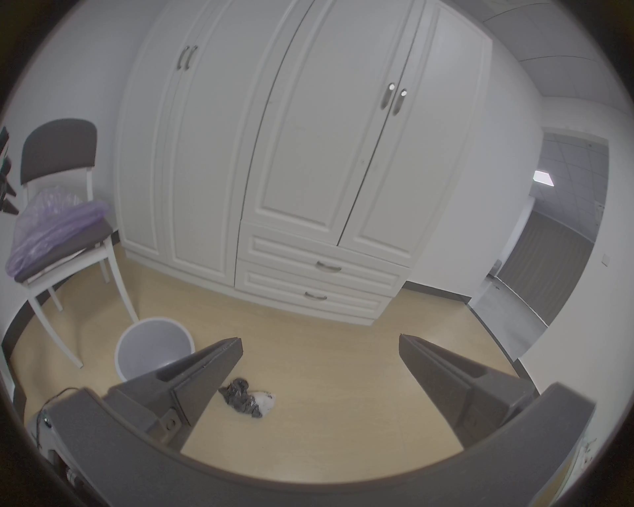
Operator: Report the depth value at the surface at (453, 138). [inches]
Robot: 19.0 inches
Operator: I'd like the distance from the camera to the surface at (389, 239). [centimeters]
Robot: 69.2 centimeters
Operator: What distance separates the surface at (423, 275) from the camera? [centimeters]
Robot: 148.4 centimeters
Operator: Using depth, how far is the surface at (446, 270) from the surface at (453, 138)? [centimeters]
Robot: 140.2 centimeters
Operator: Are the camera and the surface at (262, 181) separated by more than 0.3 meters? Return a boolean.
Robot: true
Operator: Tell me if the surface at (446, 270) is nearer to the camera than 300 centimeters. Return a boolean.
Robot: true
